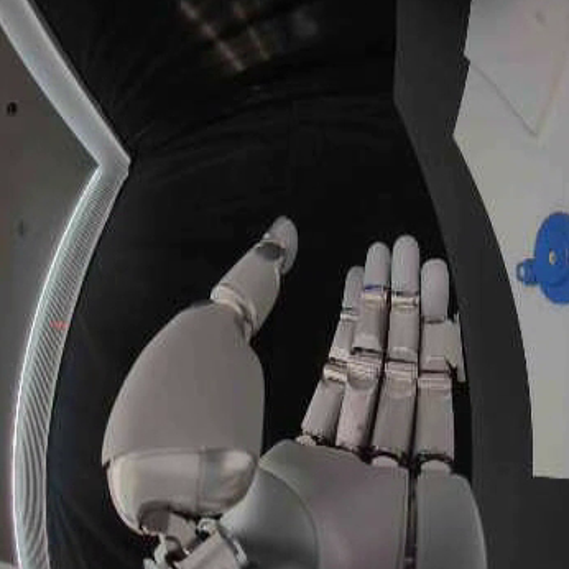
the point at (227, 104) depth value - 1.154 m
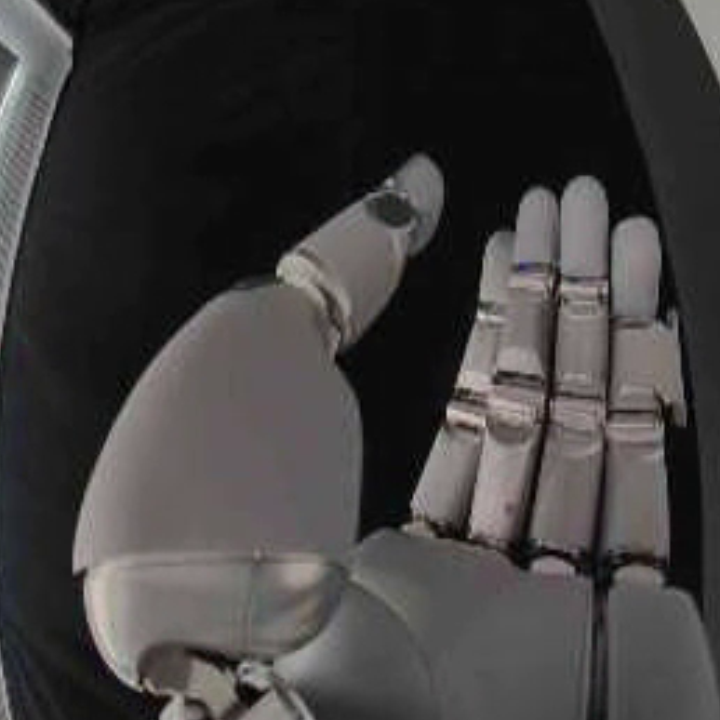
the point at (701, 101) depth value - 0.190 m
